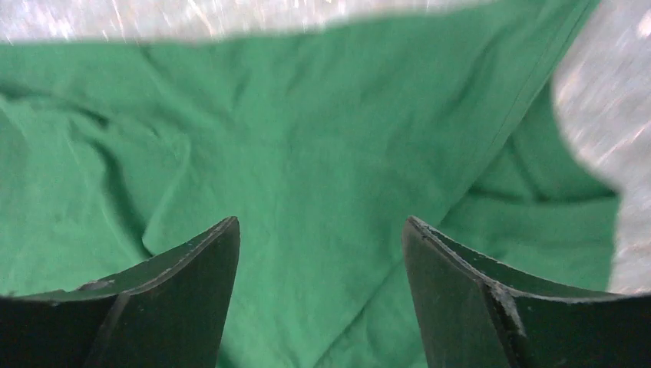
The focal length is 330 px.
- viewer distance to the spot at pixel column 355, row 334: 239 mm
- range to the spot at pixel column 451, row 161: 223 mm
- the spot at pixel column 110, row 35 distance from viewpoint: 314 mm
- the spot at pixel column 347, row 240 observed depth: 243 mm
